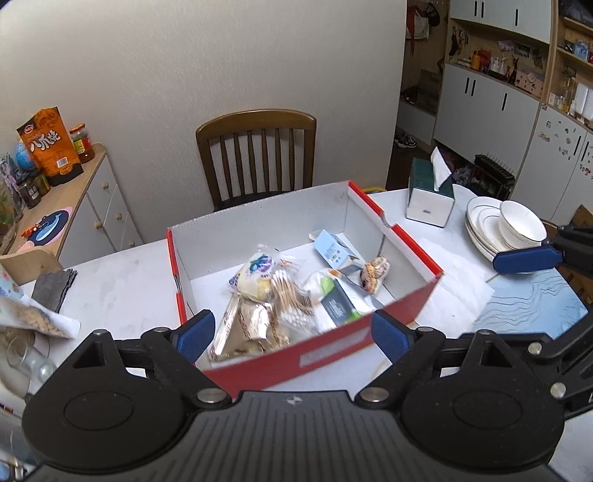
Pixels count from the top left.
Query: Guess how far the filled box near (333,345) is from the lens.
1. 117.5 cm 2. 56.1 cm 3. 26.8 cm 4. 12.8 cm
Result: 3.
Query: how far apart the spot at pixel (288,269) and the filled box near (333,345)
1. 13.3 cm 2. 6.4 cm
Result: 1.
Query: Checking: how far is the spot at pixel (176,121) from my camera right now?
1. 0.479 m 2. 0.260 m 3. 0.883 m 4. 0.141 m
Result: 3.
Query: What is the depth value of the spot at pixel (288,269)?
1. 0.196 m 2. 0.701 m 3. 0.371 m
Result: 3.
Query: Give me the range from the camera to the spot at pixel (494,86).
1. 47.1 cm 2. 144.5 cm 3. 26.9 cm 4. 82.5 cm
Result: 2.
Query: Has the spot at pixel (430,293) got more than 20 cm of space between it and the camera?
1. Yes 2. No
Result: 1.
